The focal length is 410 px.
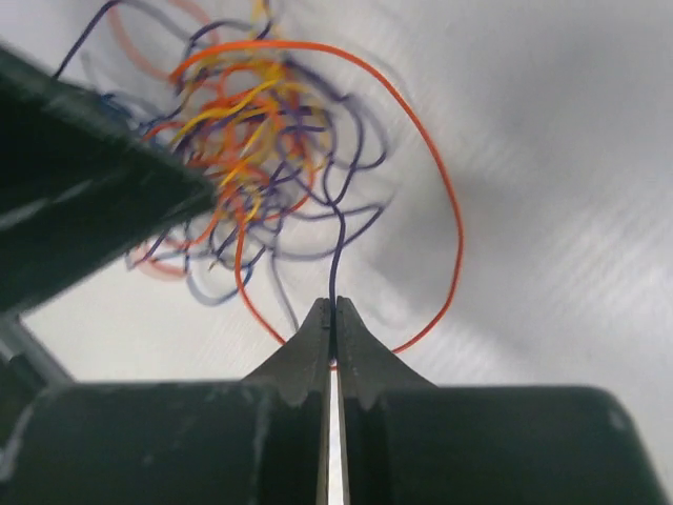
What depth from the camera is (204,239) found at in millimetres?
213

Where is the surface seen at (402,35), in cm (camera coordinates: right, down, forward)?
(2.4, -8.4, 15.4)

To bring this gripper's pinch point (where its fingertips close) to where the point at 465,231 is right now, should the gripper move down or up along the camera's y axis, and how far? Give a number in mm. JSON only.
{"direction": "up", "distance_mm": 28}

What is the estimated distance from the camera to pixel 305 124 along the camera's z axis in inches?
6.96

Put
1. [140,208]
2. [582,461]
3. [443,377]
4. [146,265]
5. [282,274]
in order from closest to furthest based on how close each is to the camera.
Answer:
[582,461], [140,208], [443,377], [282,274], [146,265]

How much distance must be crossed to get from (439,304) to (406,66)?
95 millimetres

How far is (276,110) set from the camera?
0.587 ft

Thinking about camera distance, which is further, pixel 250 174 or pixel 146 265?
pixel 146 265

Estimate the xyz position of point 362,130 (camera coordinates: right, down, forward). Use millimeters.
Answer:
(10, -52, 168)

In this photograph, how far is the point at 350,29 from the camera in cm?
16.1

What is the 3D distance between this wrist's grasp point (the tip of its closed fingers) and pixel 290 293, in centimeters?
5.5

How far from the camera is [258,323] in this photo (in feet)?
0.695

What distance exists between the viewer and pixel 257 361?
218mm

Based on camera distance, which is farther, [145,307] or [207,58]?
[145,307]

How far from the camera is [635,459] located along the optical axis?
0.030 metres

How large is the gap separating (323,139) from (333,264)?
55 mm

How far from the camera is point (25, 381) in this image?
31.7cm

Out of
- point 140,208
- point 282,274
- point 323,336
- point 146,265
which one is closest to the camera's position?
point 323,336

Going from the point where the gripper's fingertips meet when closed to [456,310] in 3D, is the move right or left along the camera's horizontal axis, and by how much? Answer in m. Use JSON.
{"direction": "right", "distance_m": 0.050}

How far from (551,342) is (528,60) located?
103mm

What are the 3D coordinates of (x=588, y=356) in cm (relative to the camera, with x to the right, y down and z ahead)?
(9.4, 3.6, 15.2)

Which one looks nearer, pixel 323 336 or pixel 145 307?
pixel 323 336

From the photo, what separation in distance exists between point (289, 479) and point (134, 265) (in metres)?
0.226

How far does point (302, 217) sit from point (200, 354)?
0.107 metres

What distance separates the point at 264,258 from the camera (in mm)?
201

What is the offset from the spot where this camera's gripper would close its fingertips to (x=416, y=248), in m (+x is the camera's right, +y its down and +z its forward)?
(0.034, -0.021, 0.020)
